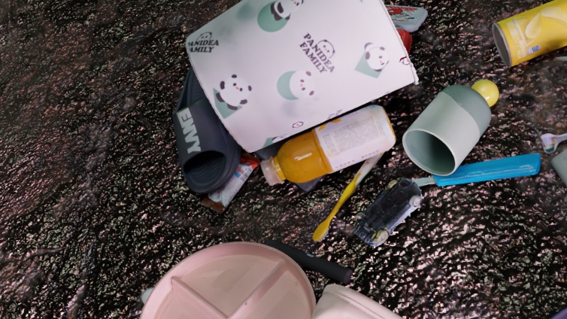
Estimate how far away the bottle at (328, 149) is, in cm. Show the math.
Opposite edges: (264, 174), (391, 124)
Actual size across the line of sight ~ 19.0 cm
Apparent size = sqrt((391 - 264)**2 + (174 - 124)**2) = 136 px
Focal length ~ 690 px
Distance from the camera = focal length * actual size / apparent size = 690 * 19.0 / 136 = 96.4 cm
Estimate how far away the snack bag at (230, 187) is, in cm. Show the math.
Opposite edges: (254, 157), (210, 208)
Actual size across the line of sight ~ 10.0 cm
Apparent size = sqrt((254 - 210)**2 + (208 - 157)**2) = 67 px
Distance from the camera = focal length * actual size / apparent size = 690 * 10.0 / 67 = 103.0 cm
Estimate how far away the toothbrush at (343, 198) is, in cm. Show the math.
Opposite edges: (375, 156), (314, 241)
Actual size across the line of sight ~ 14.6 cm
Apparent size = sqrt((375 - 314)**2 + (241 - 156)**2) = 105 px
Distance from the camera = focal length * actual size / apparent size = 690 * 14.6 / 105 = 95.9 cm
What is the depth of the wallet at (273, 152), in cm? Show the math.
Opposite edges: (266, 146), (311, 189)
Actual size across the line of sight ~ 9.3 cm
Apparent size = sqrt((311 - 266)**2 + (189 - 146)**2) = 62 px
Distance from the camera = focal length * actual size / apparent size = 690 * 9.3 / 62 = 103.5 cm
